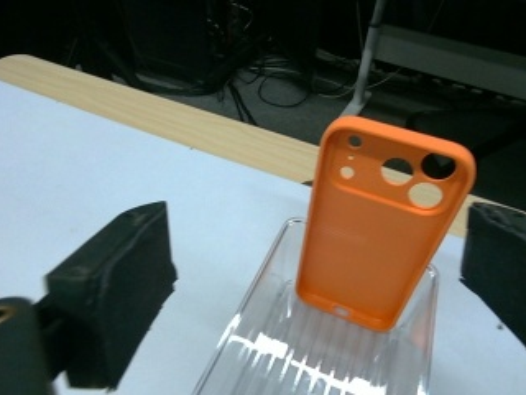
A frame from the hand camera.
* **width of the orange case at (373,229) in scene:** 7.5 cm
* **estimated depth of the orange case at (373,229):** 21.0 cm
